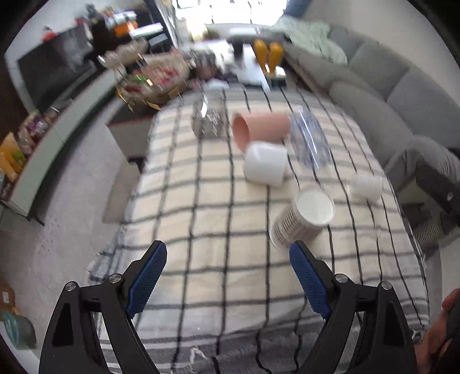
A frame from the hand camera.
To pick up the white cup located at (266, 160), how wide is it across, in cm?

About 6.5 cm.

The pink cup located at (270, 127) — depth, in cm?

About 31.0 cm.

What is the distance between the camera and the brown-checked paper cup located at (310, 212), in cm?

About 17.7 cm.

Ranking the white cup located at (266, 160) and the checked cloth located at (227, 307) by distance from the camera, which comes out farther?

The white cup.

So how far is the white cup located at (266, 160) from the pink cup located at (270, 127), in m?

About 0.094 m.

